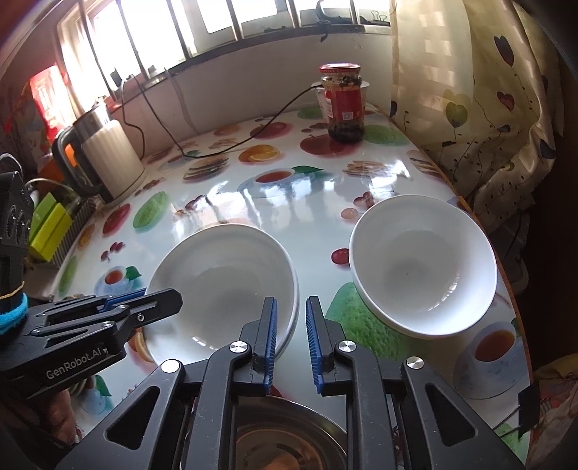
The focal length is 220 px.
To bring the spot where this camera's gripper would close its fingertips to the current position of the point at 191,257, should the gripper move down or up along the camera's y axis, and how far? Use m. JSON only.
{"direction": "up", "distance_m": 0.028}

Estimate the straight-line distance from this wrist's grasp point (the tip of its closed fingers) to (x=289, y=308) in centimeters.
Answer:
0.3

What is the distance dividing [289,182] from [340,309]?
189 millimetres

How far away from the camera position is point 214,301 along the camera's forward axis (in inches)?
6.42

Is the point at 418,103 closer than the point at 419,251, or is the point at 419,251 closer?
the point at 419,251

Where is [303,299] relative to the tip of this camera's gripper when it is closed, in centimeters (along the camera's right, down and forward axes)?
(1.2, 1.0, 5.9)

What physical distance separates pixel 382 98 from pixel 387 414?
24.51 inches

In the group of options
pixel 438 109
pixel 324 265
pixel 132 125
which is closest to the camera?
pixel 324 265

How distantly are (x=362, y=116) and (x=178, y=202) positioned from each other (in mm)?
338

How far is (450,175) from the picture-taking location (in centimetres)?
35.1

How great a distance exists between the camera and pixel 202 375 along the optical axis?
6.5 cm

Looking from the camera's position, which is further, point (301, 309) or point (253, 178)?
point (253, 178)

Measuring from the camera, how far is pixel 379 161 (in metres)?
0.290

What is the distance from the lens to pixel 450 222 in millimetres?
140

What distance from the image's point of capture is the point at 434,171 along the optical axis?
256mm

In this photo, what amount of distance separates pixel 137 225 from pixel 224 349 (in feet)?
1.141

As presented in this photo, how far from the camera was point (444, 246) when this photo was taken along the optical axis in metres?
0.145

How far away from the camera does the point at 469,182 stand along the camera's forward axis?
327 millimetres

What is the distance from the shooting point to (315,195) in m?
0.269

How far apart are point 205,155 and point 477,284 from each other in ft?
1.617

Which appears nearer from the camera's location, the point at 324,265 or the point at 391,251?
the point at 391,251

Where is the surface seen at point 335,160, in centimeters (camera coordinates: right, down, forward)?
(7.1, -12.7, 31.0)

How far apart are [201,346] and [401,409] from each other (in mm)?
136

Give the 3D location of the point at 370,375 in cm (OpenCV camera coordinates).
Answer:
(2.7, 4.3, 6.1)

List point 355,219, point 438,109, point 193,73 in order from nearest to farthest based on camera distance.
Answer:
1. point 355,219
2. point 438,109
3. point 193,73

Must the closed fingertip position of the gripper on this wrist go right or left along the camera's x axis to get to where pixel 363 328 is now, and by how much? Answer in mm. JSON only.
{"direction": "right", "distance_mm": 59}

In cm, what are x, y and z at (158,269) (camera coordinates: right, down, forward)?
(-9.7, 1.8, 14.5)
